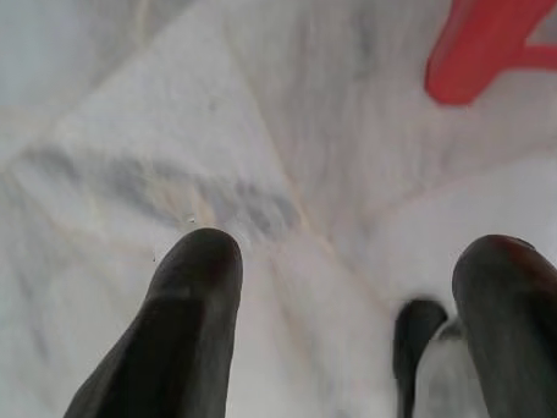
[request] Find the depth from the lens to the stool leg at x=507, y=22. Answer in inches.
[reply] ~17.1 inches
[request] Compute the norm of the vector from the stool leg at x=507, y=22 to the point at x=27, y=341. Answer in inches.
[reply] ~26.2 inches
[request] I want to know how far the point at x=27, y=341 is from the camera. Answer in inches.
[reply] ~26.0 inches
